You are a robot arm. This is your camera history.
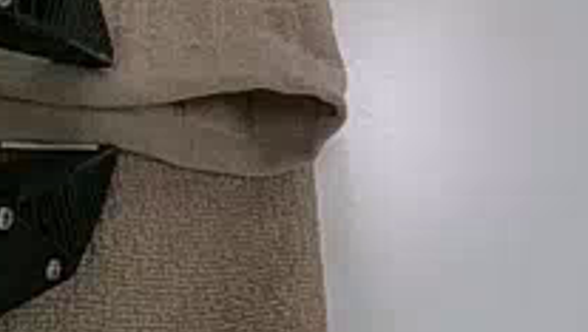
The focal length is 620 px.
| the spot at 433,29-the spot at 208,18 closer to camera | The spot at 208,18 |
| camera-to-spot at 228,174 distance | 23.7 centimeters |
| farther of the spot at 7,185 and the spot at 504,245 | The spot at 504,245 |
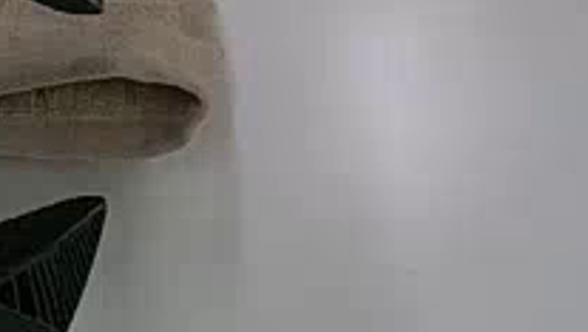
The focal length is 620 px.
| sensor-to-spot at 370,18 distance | 36.4 centimeters |
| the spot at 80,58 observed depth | 20.4 centimeters |
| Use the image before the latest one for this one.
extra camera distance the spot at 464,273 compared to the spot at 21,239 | 10.8 centimeters |
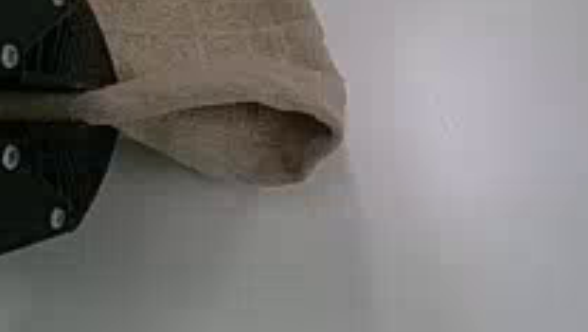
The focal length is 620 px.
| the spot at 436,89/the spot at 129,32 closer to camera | The spot at 129,32 |
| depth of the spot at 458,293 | 24.1 centimeters |
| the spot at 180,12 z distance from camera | 25.9 centimeters |
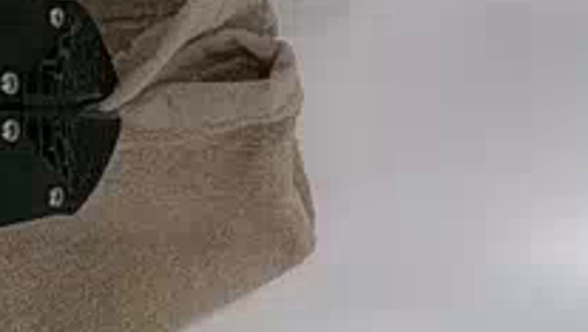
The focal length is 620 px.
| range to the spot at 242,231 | 35.3 centimeters |
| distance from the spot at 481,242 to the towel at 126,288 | 28.6 centimeters |
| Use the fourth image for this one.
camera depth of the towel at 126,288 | 31.8 centimeters |
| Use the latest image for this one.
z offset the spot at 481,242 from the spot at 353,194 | 7.1 centimeters |
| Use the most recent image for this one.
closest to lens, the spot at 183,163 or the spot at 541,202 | The spot at 183,163 |
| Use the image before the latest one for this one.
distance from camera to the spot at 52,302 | 19.5 centimeters |
